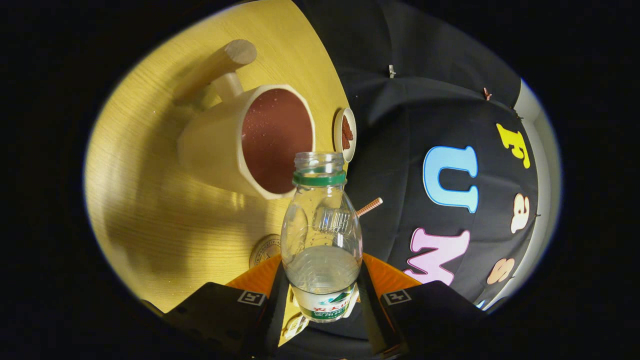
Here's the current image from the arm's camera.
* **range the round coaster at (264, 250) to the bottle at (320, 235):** 0.180 m
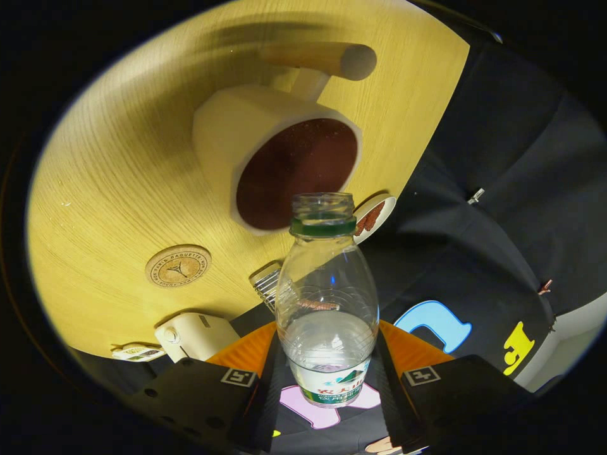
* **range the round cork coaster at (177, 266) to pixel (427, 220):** 0.890 m
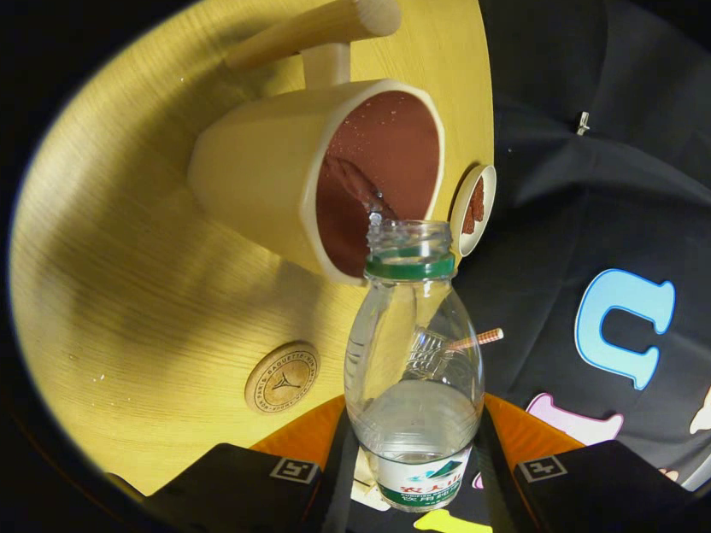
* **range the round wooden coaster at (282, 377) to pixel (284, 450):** 0.168 m
